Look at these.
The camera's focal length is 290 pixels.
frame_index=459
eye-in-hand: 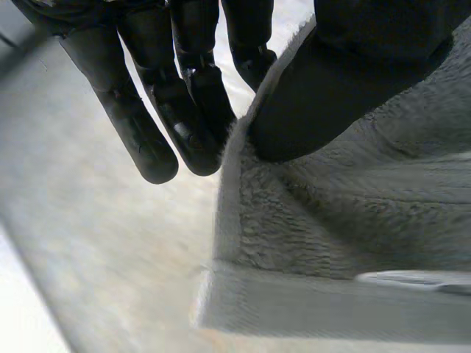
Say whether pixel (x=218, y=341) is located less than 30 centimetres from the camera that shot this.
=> nope
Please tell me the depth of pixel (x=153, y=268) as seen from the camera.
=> roughly 58.9 centimetres
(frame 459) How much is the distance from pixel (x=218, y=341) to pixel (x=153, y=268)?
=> roughly 19.1 centimetres
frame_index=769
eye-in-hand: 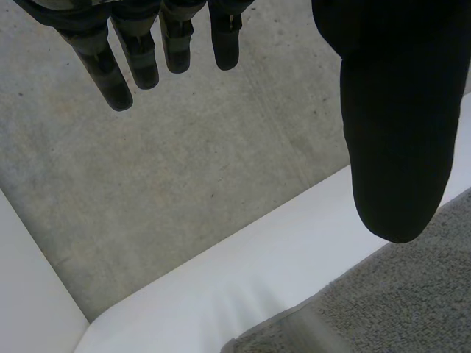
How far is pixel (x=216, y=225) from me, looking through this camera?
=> roughly 65.3 centimetres
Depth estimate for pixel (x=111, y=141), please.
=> roughly 60.6 centimetres
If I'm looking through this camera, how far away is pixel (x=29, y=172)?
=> roughly 58.1 centimetres
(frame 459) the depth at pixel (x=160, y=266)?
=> roughly 58.7 centimetres
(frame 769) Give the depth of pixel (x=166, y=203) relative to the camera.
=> roughly 63.2 centimetres
